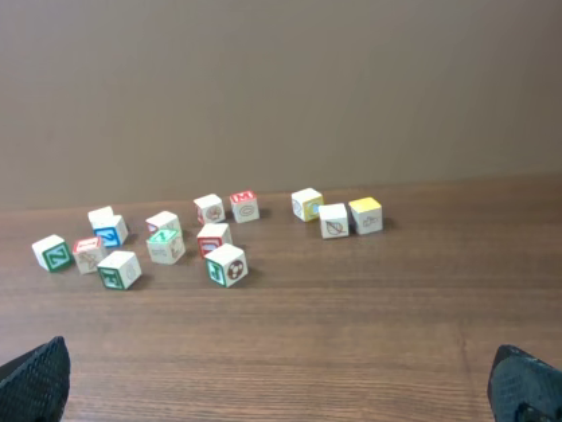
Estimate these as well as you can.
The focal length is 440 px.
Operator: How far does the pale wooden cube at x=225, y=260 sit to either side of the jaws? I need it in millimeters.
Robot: Close to 57 mm to the left.
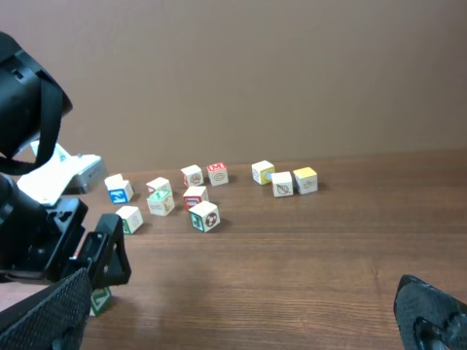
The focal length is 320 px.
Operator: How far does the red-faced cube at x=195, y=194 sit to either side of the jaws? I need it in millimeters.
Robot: Close to 77 mm to the left.
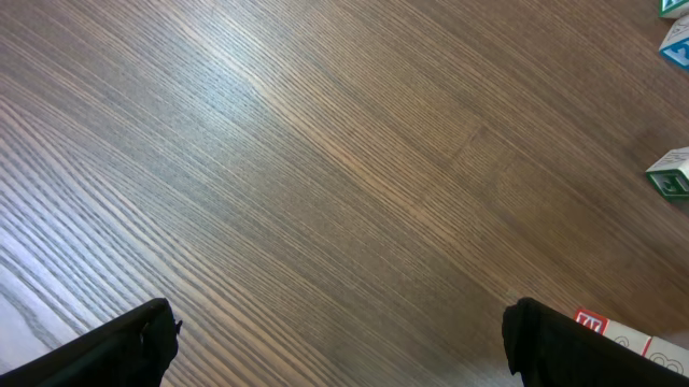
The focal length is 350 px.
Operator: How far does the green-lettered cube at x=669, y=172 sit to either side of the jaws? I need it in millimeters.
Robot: Close to 253 mm to the right.
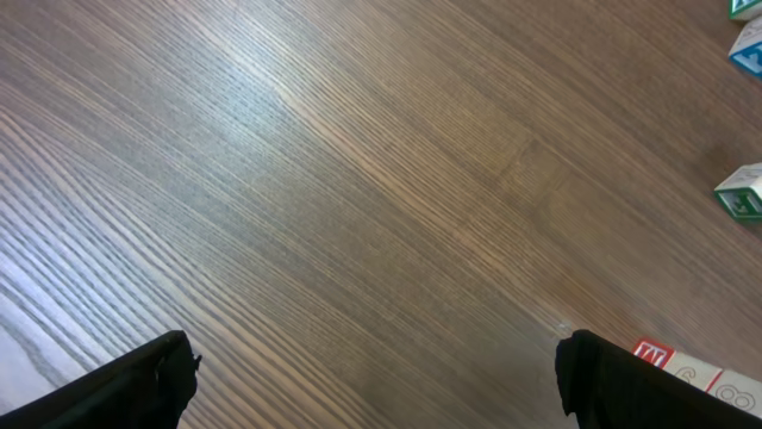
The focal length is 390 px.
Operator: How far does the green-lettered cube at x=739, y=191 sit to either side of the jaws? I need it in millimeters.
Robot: Close to 252 mm to the right.
